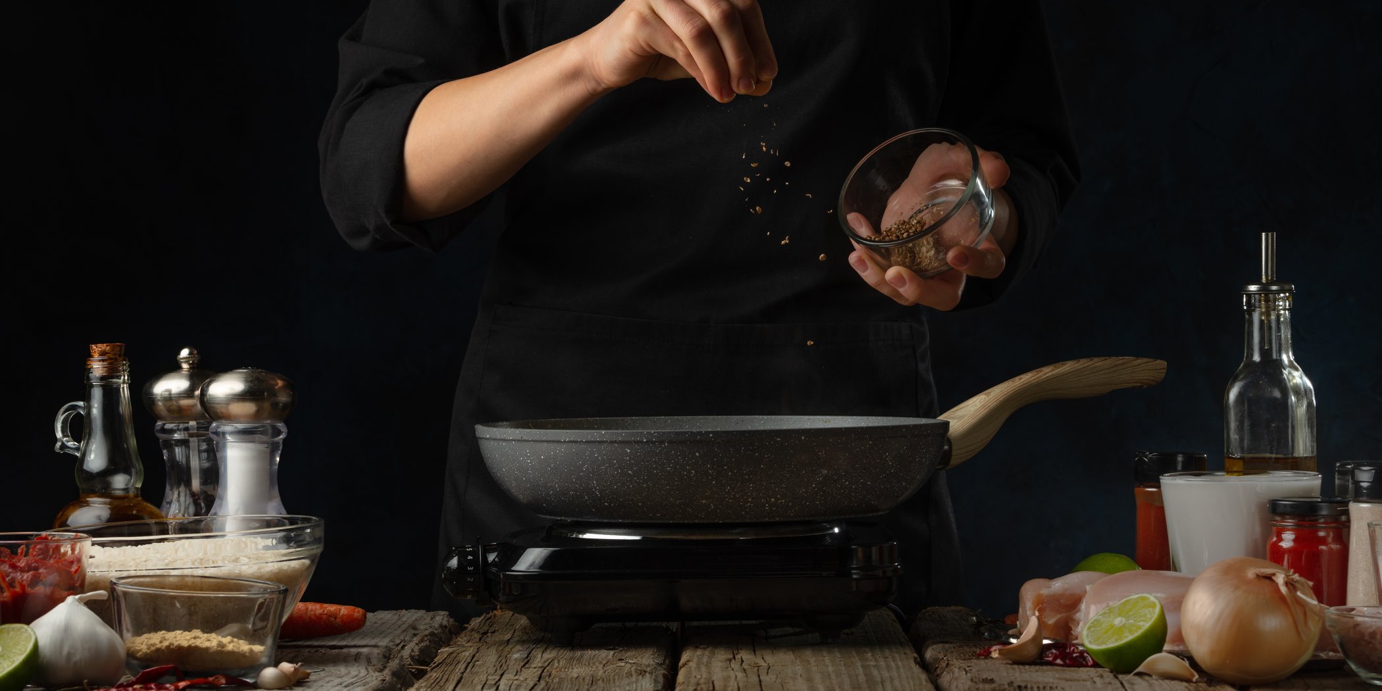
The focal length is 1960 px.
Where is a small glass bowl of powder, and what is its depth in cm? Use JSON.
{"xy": [198, 622], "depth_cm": 106.4}
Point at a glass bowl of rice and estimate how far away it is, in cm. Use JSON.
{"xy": [206, 551], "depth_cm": 114.2}
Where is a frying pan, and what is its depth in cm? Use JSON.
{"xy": [763, 452], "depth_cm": 108.1}
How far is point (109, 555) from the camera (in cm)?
113.9
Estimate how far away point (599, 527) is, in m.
1.145
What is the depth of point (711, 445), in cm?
107.9
